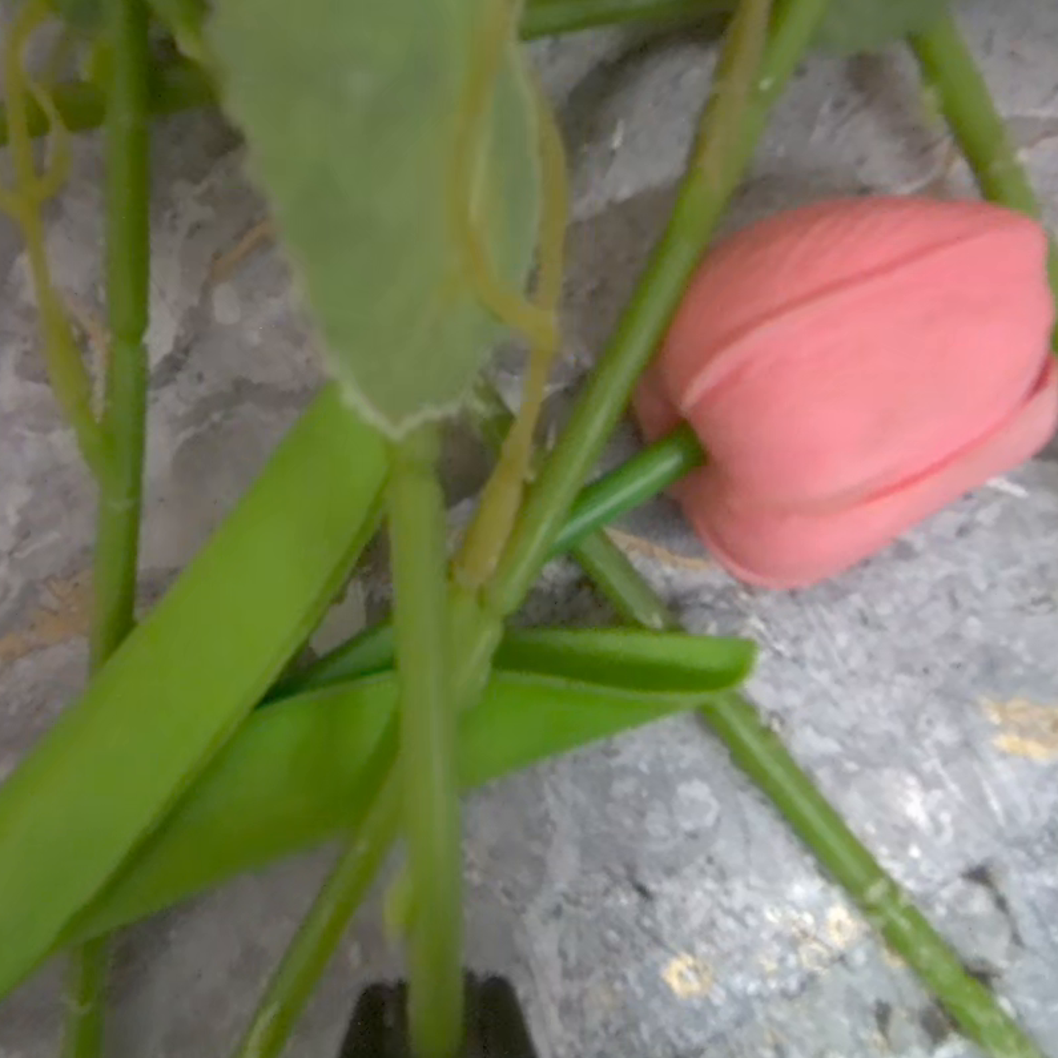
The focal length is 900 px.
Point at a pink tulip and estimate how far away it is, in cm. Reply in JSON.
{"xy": [852, 383], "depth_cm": 8.1}
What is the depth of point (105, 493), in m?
0.113
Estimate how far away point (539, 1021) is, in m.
0.115
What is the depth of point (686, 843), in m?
0.115
